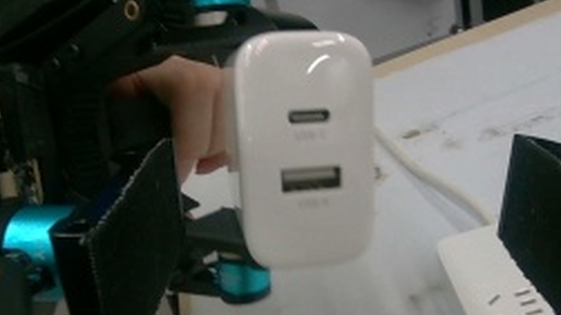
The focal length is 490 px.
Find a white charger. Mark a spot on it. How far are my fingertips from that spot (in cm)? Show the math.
Where the fingertips would meet: at (342, 221), depth: about 11.2 cm
White charger: at (298, 74), depth: about 9.4 cm
Forward = object depth - fingertip depth = 9.4 - 11.2 = -1.8 cm
Right of the fingertips: about -1.0 cm
Down from the fingertips: about -2.9 cm
Total distance = sqrt(forward^2 + right^2 + down^2) = sqrt((-1.8)^2 + (-1.0)^2 + (-2.9)^2) = 3.6 cm
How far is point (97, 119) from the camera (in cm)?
16.5
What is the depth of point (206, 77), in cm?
20.1
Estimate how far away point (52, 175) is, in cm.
15.7
